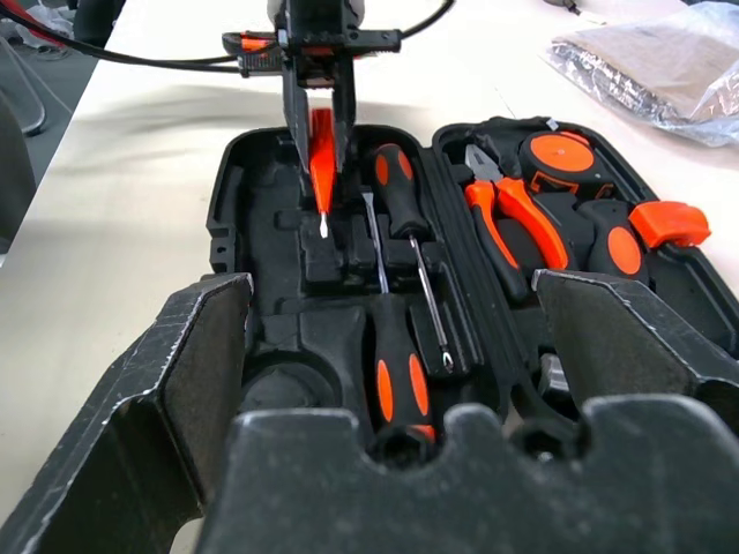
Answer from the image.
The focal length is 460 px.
### For the surface at (179, 137) and the surface at (463, 196), whose distance to the camera is larger?
the surface at (179, 137)

### Using depth, how far is the surface at (505, 202) from the orange screwdriver near (323, 162)? Give it in inches.
~4.7 inches

### Measure the surface at (437, 392) to the surface at (463, 196), straight line. Give it in inches.
~5.0 inches

### The surface at (288, 24) or the surface at (437, 392): which one is farther away from the camera?
the surface at (288, 24)

### i need the depth for the orange screwdriver near (323, 162)
Give it in inches.
~11.3 inches

### Estimate how far from the lens the surface at (505, 202) is. Give it in inches.
~11.7 inches

### Can you measure the surface at (67, 272) to the surface at (288, 24)? Give it in inches.
~7.9 inches

### Range to the surface at (67, 272)? Give it in inches.
~10.8 inches

